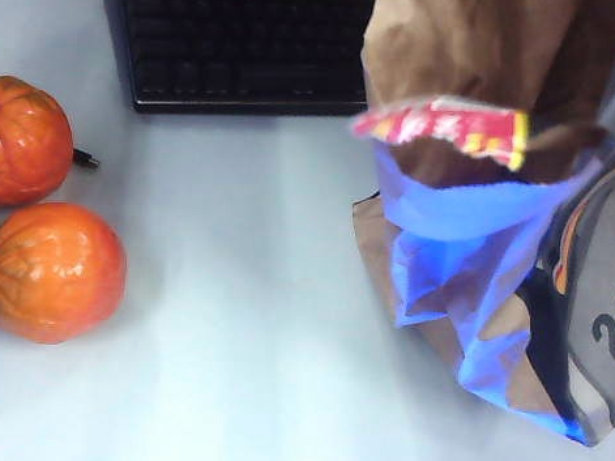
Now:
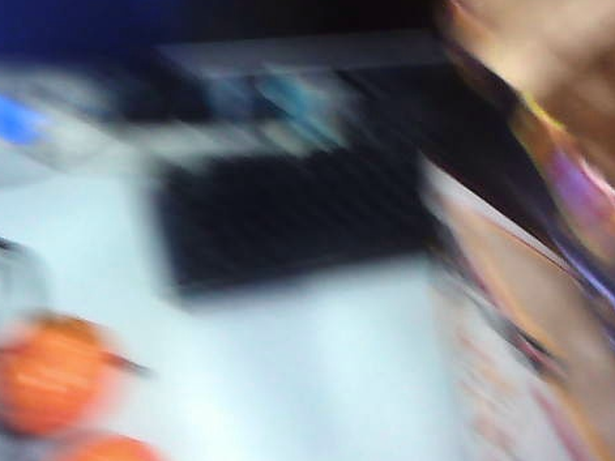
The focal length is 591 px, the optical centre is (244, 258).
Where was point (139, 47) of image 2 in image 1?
out of view
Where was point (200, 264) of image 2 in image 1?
[171, 72]
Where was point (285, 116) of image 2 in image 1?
out of view
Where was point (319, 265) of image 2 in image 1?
[289, 100]
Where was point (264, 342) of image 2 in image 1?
[223, 164]
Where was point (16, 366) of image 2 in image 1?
out of view
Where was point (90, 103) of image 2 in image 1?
out of view
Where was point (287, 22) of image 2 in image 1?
out of view
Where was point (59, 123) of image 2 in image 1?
out of view
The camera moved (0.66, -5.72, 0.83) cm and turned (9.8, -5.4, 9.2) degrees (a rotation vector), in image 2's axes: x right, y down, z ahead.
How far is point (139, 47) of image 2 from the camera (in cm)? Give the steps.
In image 1: out of view, so can't triangulate
Estimated depth ≈ 64.1 cm
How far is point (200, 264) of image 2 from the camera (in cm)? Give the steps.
In image 1: (171, 72)
Lens distortion: small
Corrected for the turn = (171, 72) rotated by (-9.8, 5.4, -9.2) degrees = (209, 188)
Parallax in y = 188 − 264 = -76 px
Pixels from centre = 188 − 258 = -70 px
Depth = (focal length × move down − pixels from centre × move ahead) / parallax = (591 × (-5.72) − (-70) × 0.83) / (-76) = (-3380.52 − (-58.1)) / (-76) = -3322.42 / (-76) = 43.7 cm
